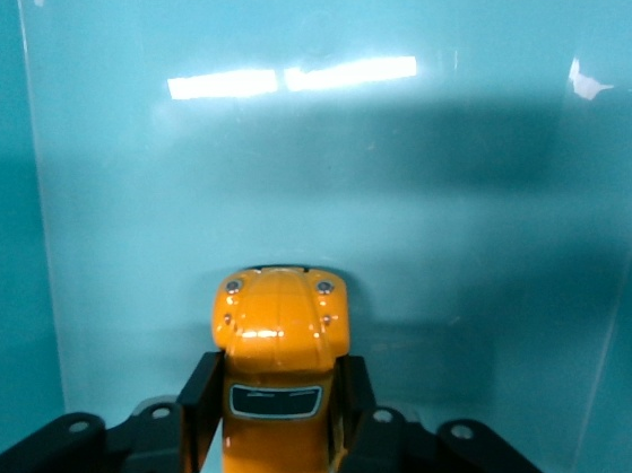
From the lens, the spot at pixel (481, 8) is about 14.0 cm away.
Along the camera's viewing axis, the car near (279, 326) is 14.2 cm out.
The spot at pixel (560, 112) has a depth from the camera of 14.4 cm.
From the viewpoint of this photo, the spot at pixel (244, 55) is 15.4 cm away.
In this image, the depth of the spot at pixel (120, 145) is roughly 17.0 cm.
